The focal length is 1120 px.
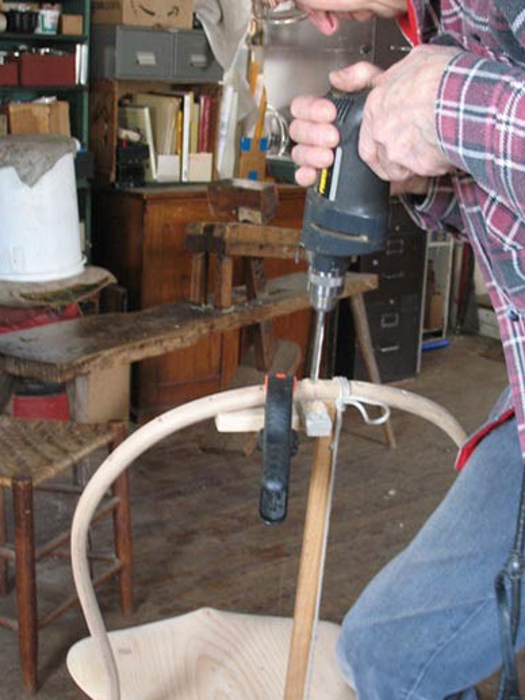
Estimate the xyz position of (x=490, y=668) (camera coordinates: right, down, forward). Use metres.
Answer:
(0.27, 0.37, 1.30)

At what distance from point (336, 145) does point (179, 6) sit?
3077 mm

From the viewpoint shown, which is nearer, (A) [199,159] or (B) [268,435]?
(B) [268,435]

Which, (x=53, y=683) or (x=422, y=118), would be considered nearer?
(x=422, y=118)

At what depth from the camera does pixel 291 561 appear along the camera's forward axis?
281cm

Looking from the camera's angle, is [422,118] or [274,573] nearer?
[422,118]

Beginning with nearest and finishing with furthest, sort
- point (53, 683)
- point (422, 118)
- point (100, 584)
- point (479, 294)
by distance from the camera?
1. point (422, 118)
2. point (53, 683)
3. point (100, 584)
4. point (479, 294)

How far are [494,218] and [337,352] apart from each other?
129 inches

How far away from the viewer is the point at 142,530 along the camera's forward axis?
2.98 metres

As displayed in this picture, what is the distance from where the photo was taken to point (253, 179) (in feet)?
14.4

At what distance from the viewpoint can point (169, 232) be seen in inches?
154

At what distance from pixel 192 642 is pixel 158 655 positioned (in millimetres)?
52

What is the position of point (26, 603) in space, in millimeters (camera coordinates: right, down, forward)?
(-458, 490, 2160)

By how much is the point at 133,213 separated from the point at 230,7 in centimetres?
80

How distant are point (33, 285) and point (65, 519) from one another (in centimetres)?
69

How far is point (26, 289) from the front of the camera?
10.5 ft

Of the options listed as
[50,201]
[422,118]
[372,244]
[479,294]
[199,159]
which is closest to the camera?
[422,118]

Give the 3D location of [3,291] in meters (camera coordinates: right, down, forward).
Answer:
(-0.74, -0.17, 3.17)

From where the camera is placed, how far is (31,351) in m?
2.65

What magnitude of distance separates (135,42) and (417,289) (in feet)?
4.73

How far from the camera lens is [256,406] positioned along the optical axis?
1169mm

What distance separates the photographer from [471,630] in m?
1.26

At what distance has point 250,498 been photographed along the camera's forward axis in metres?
3.23
